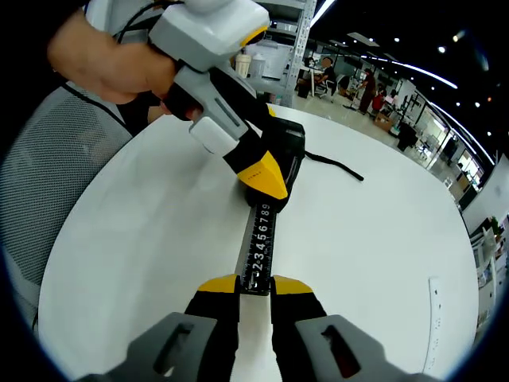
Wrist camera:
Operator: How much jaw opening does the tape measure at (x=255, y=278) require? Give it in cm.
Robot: Close to 2.0 cm.
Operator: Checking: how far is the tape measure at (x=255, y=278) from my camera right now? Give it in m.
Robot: Somewhere near 0.117 m.
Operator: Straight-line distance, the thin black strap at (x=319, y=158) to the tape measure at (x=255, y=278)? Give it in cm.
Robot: approx 22.1 cm
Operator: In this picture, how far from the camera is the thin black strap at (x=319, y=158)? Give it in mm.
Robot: It's 265 mm away.
